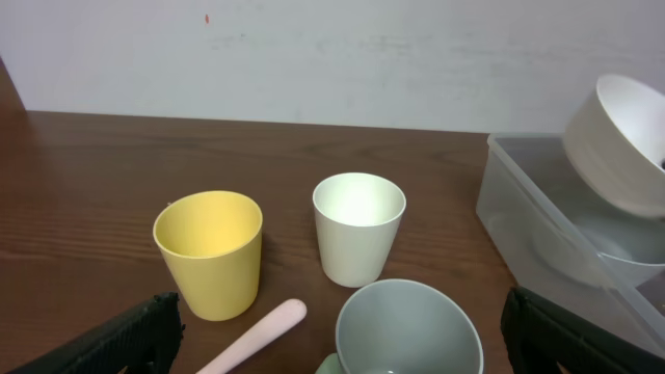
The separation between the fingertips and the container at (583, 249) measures 20.8 centimeters.
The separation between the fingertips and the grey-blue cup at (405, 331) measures 14.6 centimeters.
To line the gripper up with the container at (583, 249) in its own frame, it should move 16.5 centimeters to the right and 6.2 centimeters down.
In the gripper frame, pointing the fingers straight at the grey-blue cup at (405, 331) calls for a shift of 4.7 centimeters to the right and 10.9 centimeters down.
